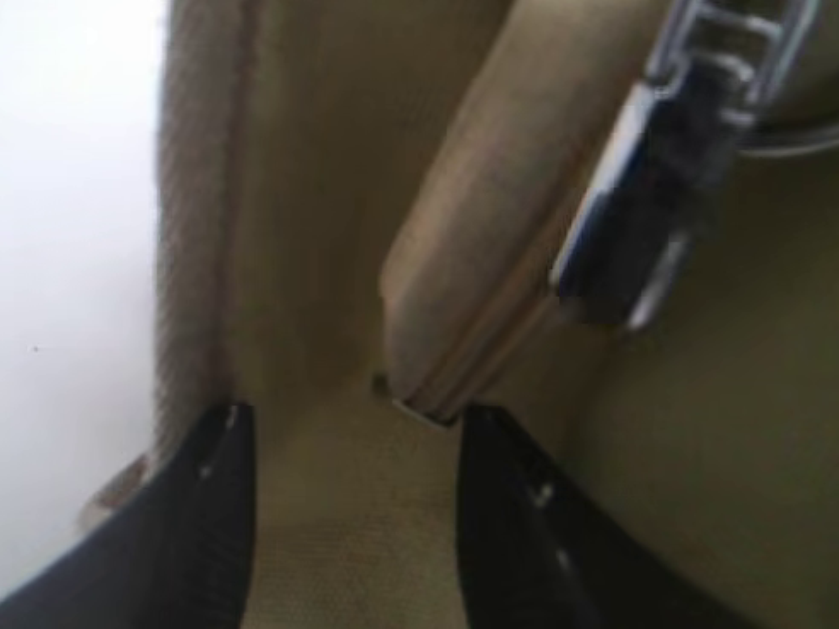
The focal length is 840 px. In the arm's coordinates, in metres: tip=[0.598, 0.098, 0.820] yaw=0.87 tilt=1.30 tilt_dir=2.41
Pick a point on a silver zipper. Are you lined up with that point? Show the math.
Silver zipper: pixel (665, 186)
Where the gripper would land if lowered vertically: (329, 614)
Gap right in the image: about 0.022 m
Gap up in the image: about -0.011 m, ignoring height (the point only appears above the landing spot because of the viewpoint)
Image right, in the arm's axes = (cos(yaw), sin(yaw)) = (cos(0.87), sin(0.87)) = (0.645, 0.764)
Image up, in the arm's axes = (-sin(yaw), cos(yaw)) = (-0.764, 0.645)
Move = gap right * image right + gap up * image up = 0.022 * (0.645, 0.764) + (-0.011) * (-0.764, 0.645) = (0.023, 0.010) m
Goal = tip + move = (0.598, 0.098) + (0.023, 0.010) = (0.621, 0.108) m
Distance to move = sqrt(0.023^2 + 0.010^2) = 0.025 m
Lined up (within 0.02 m)? 0.025 >= 0.02, so no
